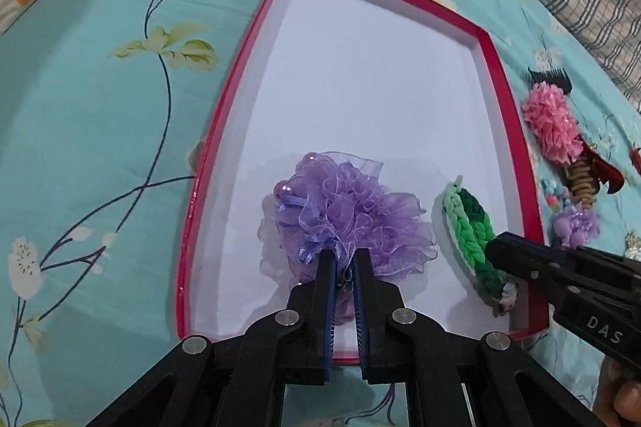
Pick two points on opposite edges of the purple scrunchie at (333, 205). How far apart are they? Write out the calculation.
Actual span ≈ 7.3 cm
Opposite edges: (275, 217), (419, 216)
Span in pixels = √((419 − 275)² + (217 − 216)²) = 144 px
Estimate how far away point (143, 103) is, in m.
0.151
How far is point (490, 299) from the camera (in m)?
0.178
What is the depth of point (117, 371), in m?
0.093
